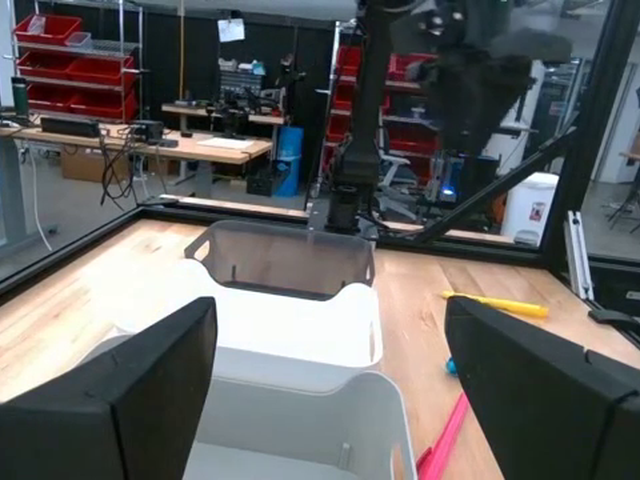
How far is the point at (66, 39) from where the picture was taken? 14.2 feet
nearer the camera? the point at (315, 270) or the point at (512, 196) the point at (315, 270)
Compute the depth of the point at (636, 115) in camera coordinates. 15.4 feet
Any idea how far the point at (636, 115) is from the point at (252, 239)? 18.1 feet
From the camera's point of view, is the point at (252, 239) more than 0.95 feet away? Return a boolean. true
